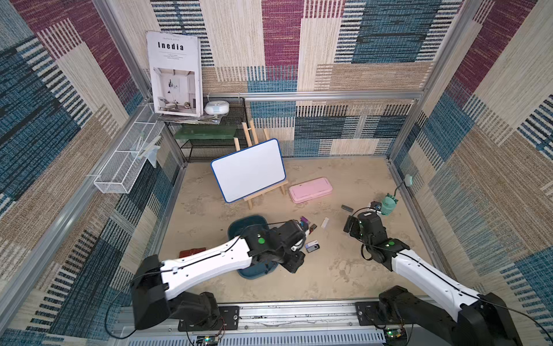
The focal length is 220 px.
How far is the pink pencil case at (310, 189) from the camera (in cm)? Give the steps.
Opposite edges: (290, 195), (330, 183)
Physical span ≈ 21.4 cm
Span in pixels = √((330 - 290)² + (195 - 183)²) = 42 px
Depth = focal length × physical span / span in pixels = 220 × 21.4 / 42 = 112.1 cm
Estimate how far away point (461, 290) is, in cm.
45.7
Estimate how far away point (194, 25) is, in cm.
75.8
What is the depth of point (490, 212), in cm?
68.8
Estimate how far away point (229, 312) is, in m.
0.759
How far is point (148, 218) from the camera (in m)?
0.943
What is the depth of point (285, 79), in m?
0.920
